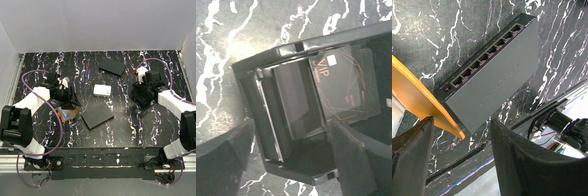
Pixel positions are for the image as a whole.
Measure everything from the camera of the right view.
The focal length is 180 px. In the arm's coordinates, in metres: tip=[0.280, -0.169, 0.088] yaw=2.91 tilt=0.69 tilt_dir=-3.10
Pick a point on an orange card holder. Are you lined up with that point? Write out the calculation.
Orange card holder: pixel (396, 77)
Spot straight below the gripper: (420, 81)
Gap right in the picture ≈ -0.035 m
Gap up in the picture ≈ 0.042 m
Picture right, in the arm's axes = (cos(yaw), sin(yaw)) = (cos(2.91), sin(2.91)) = (-0.973, 0.230)
Picture up, in the arm's axes = (-sin(yaw), cos(yaw)) = (-0.230, -0.973)
Move = gap right × picture right + gap up × picture up = -0.035 × (-0.973, 0.230) + 0.042 × (-0.230, -0.973) = (0.024, -0.049) m
Goal = tip + move = (0.280, -0.169) + (0.024, -0.049) = (0.304, -0.218) m
Length of the move = √(0.024² + (-0.049)²) = 0.055 m
Lined up (within 0.02 m)? 0.055 ≥ 0.02, so no
